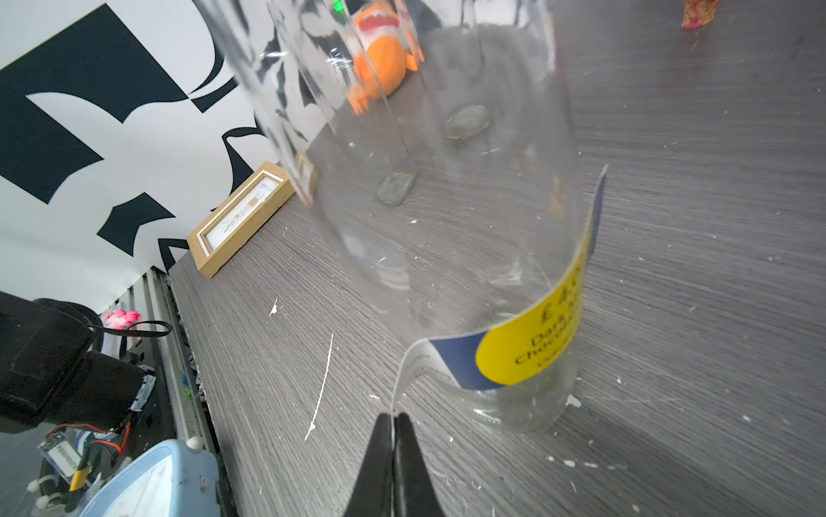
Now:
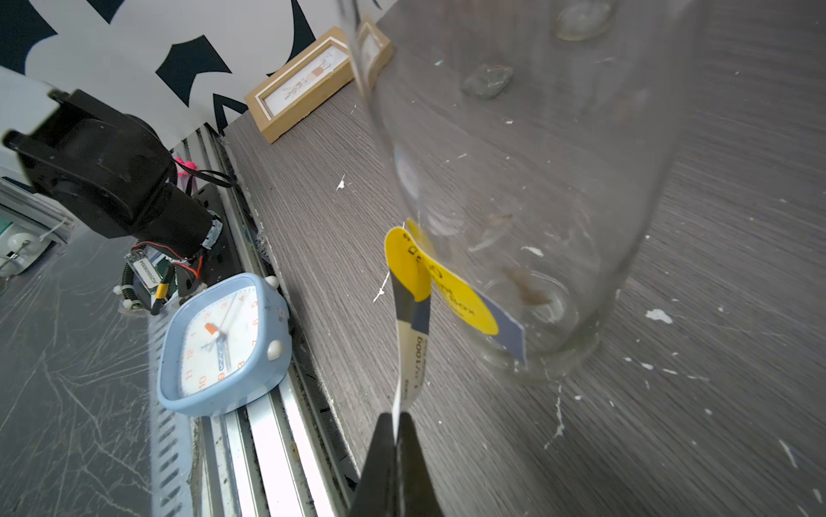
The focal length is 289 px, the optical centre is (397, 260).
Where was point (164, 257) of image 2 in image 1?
[90, 433]
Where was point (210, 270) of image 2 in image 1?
[138, 437]
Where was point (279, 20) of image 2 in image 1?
[217, 164]
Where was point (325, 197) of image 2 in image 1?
[259, 325]
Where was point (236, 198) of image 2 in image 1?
[178, 340]
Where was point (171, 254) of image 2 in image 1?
[93, 430]
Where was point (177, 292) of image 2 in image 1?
[100, 474]
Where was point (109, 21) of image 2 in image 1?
[47, 201]
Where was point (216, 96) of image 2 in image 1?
[161, 240]
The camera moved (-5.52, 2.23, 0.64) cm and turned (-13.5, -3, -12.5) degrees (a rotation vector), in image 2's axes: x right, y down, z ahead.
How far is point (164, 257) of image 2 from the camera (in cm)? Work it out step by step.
Same point in image 1: (90, 433)
Lens distortion: small, but non-square pixels can throw off triangulation
Estimated depth ≈ 31.0 cm
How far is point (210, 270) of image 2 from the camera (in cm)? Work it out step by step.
Same point in image 1: (138, 437)
Lens distortion: small, but non-square pixels can throw off triangulation
Estimated depth ≈ 30.4 cm
